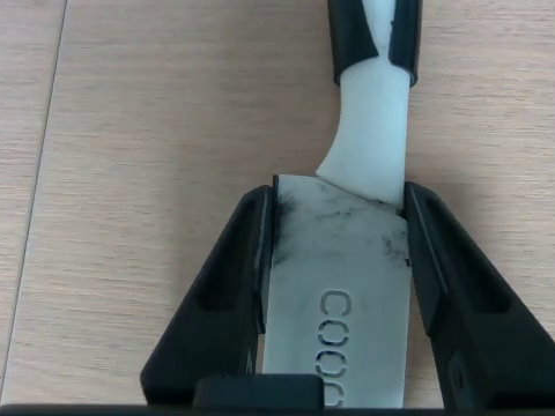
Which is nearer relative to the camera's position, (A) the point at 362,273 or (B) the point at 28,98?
(A) the point at 362,273

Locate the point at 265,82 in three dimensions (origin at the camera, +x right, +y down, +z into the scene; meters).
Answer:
(-0.005, -0.050, 0.152)

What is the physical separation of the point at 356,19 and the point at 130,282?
12.3cm

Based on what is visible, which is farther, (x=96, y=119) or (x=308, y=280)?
(x=96, y=119)

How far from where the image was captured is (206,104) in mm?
154

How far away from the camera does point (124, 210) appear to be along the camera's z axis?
0.150 metres

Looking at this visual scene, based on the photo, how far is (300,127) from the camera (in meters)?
0.147

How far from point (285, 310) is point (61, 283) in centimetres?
8.9

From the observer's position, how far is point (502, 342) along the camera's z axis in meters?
0.069

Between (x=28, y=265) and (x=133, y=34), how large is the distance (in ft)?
0.331

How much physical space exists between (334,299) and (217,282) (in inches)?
1.66

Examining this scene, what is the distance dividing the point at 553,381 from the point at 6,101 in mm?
203

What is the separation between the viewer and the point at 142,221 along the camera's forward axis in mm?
149

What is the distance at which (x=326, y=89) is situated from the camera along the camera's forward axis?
0.148 meters

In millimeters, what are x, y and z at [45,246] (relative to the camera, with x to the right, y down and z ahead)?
(-88, 15, 152)

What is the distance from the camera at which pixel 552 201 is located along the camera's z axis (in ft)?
0.426

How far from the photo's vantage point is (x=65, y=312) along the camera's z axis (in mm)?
148

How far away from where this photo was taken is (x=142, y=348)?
5.65 inches

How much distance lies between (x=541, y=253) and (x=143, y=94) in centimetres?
16.4

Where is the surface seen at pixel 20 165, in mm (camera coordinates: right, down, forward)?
(-101, -17, 159)

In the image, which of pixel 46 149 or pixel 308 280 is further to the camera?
pixel 46 149
